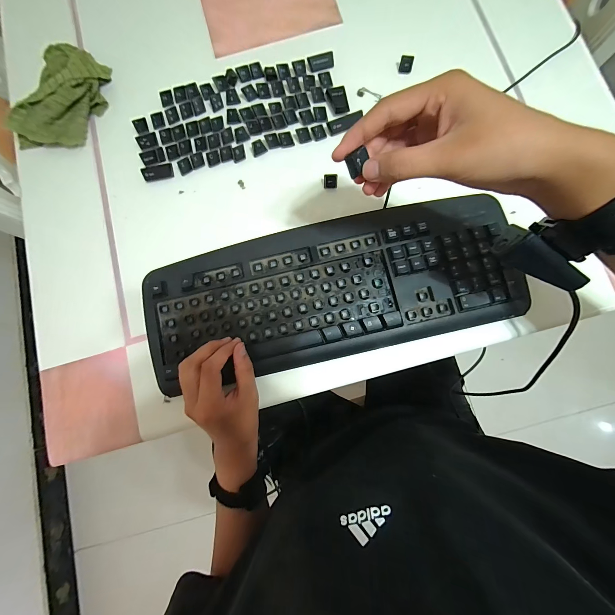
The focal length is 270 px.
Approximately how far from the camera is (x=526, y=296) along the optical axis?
12.33 inches

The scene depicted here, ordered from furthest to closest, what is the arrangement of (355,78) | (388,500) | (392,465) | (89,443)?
(355,78) → (89,443) → (392,465) → (388,500)

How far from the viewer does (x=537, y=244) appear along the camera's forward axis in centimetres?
21.1

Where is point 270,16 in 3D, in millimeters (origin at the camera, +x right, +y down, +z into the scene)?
(-56, -444, 411)

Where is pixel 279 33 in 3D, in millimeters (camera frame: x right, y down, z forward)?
(-42, -414, 406)

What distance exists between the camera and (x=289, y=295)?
0.328 meters

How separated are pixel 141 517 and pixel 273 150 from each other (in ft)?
4.736

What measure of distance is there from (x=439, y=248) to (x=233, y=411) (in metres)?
0.291

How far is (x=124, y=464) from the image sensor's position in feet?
3.811

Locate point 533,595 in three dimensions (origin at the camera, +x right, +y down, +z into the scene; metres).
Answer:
(0.121, 0.153, 0.143)

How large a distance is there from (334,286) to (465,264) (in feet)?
0.509

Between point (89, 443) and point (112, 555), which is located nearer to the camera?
point (89, 443)

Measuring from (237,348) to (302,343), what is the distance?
0.246ft

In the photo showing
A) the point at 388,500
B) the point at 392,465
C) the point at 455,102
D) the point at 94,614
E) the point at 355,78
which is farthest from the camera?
the point at 94,614

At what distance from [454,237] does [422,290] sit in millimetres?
72

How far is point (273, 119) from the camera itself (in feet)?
1.203

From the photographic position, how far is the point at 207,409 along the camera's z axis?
0.248 meters

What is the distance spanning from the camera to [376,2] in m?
0.406

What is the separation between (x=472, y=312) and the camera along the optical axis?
1.031 feet

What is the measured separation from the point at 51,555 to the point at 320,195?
4.491 ft

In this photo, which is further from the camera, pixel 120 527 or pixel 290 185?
pixel 120 527

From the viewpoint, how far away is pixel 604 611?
0.428ft

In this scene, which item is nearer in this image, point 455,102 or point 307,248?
point 455,102
